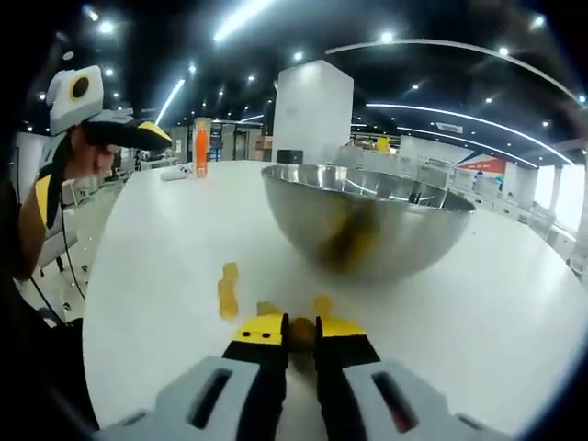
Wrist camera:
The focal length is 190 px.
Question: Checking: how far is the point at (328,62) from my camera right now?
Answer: The depth is 2602 millimetres.

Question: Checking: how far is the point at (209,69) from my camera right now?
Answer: The depth is 2662 millimetres.

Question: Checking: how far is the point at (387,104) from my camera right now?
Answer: The depth is 4140 millimetres.

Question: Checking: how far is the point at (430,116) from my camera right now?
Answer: The depth is 4207 millimetres.

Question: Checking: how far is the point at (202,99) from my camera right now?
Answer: The depth is 4148 millimetres.

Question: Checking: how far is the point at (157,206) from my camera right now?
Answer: The depth is 332 millimetres.

